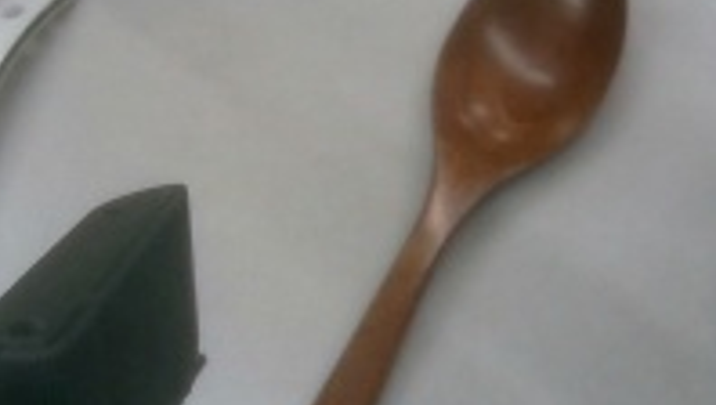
Input: Tell me the depth offset from the wooden spoon near (475,157) to the surface at (92,19). Roughly is fine.
Output: roughly 5 cm
Input: Where along the depth axis is the surface at (103,131), counting from the camera? Roughly is fine.
Output: roughly 21 cm
Input: depth from camera for the surface at (533,9)
Roughly is fine.
Output: roughly 19 cm
Input: What's the depth of the surface at (410,131) in this frame? Roughly is fine.
Output: roughly 20 cm
Input: Tell me if the surface at (294,95) is beyond 36 cm from the camera. Return a boolean.
Output: false
Input: Give me the direct distance from the surface at (103,131) to the wooden spoon near (475,157). Roughly is fine.
Output: roughly 10 cm
Input: At what distance from the camera does the surface at (305,247) appear? Roughly is fine.
Output: roughly 19 cm
Input: What's the distance to the surface at (627,171) from the camera position? Roughly is fine.
Output: roughly 18 cm
